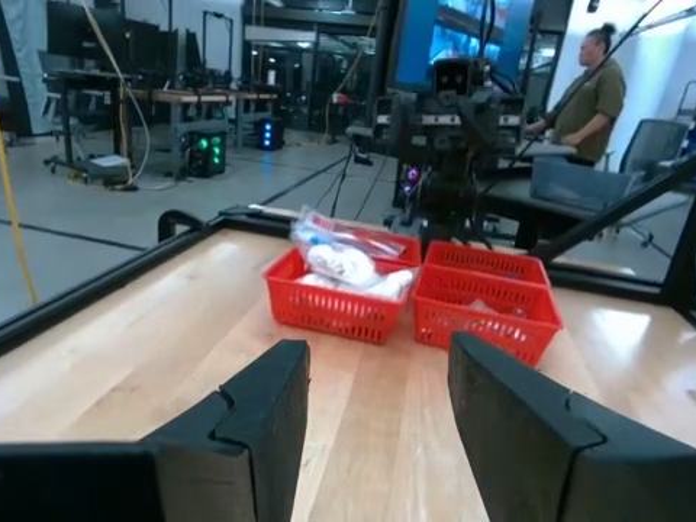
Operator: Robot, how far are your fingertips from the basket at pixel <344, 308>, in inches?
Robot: Roughly 14.9 inches.
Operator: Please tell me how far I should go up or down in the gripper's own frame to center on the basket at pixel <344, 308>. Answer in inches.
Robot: Down 6.0 inches.
